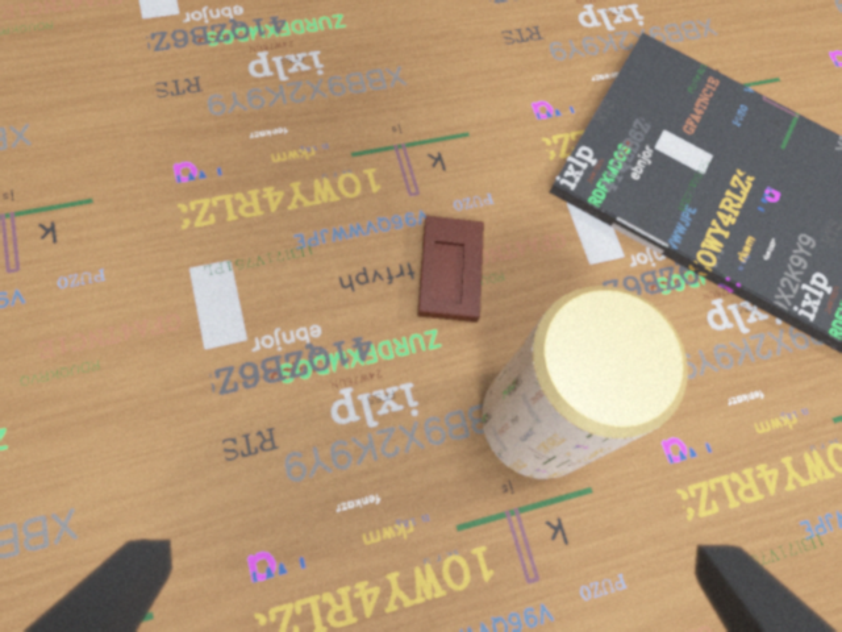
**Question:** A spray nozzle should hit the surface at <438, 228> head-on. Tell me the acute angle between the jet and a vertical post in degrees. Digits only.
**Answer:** 0

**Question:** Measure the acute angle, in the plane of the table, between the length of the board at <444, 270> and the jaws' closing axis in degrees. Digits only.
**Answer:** 87

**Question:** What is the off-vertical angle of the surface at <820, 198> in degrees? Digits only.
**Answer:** 90

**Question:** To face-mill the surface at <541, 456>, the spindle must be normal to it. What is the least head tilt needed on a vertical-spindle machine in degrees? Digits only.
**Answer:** 90

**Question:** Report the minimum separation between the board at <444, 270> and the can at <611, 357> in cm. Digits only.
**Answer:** 3.3

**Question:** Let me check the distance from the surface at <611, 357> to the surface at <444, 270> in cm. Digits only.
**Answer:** 15.5

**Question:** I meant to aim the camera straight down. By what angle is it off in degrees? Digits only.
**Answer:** 22

